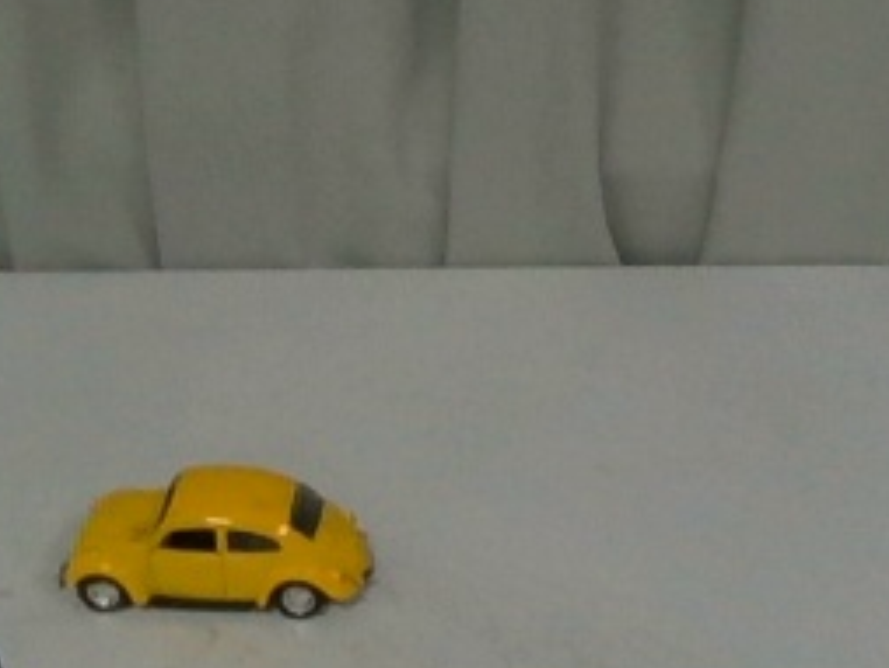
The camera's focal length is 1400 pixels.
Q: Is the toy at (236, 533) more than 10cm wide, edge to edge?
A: No.
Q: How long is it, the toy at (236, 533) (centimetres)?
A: Approximately 10cm.
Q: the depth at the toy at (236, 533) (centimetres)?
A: Approximately 47cm.
